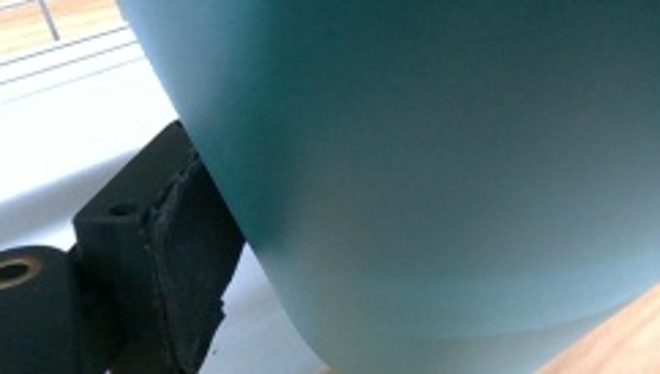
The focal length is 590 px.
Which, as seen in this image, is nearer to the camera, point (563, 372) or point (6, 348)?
point (6, 348)

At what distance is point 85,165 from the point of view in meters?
0.199

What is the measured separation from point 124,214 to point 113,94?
0.497ft

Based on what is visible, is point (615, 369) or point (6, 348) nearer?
point (6, 348)

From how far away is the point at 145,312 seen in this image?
0.079m

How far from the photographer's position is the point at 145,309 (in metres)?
0.079

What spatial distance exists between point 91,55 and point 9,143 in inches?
1.74

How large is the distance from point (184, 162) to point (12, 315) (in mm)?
30

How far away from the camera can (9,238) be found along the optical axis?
189 millimetres

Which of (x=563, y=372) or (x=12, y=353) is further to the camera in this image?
(x=563, y=372)

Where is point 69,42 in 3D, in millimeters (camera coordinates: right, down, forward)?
(-95, -54, 230)

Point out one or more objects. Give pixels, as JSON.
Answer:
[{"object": "teal cup", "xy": [511, 107]}]

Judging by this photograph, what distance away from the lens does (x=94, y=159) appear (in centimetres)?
20.0

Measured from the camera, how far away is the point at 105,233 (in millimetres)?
75

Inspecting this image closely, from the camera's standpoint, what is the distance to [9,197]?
193 millimetres

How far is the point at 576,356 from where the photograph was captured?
16.9 cm

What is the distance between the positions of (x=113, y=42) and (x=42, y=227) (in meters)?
0.079

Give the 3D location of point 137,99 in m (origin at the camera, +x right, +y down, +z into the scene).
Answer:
(-0.066, -0.031, 0.216)
